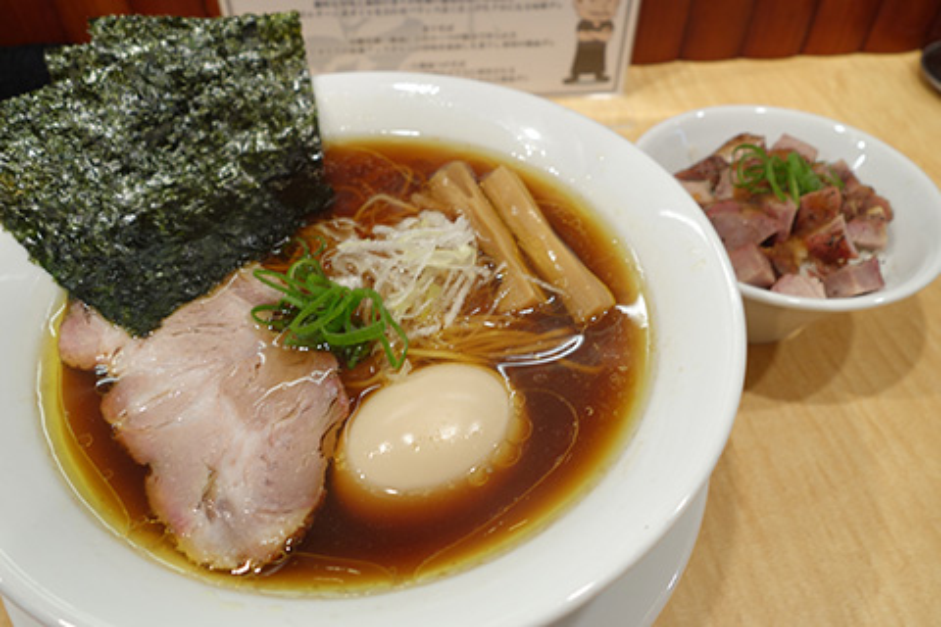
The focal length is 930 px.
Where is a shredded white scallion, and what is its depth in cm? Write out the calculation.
Position in the image: (412, 267)
Edge pixels: (332, 249), (491, 279)
Span in the image = sqrt((491 - 332)**2 + (279 - 249)**2) = 162 px
Physical span ~ 5.2 cm
Depth = focal length * physical span / span in the image = 930 * 5.2 / 162 = 29.9 cm
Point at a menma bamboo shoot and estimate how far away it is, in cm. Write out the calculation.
Position in the image: (545, 247)
Edge pixels: (491, 173), (598, 314)
Span in the image = sqrt((598 - 491)**2 + (314 - 173)**2) = 177 px
Physical span ~ 6.0 cm
Depth = focal length * physical span / span in the image = 930 * 6.0 / 177 = 31.5 cm
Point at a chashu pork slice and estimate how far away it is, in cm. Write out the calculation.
Position in the image: (216, 420)
Edge pixels: (83, 306), (295, 537)
Span in the image = sqrt((295 - 83)**2 + (537 - 306)**2) = 314 px
Physical span ~ 9.0 cm
Depth = focal length * physical span / span in the image = 930 * 9.0 / 314 = 26.7 cm
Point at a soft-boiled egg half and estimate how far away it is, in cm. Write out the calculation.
Position in the image: (428, 437)
Edge pixels: (336, 481), (516, 398)
Span in the image = sqrt((516 - 336)**2 + (481 - 398)**2) = 198 px
Physical span ~ 5.7 cm
Depth = focal length * physical span / span in the image = 930 * 5.7 / 198 = 26.8 cm
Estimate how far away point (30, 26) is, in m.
0.39
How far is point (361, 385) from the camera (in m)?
0.28
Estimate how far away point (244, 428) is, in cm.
26.4
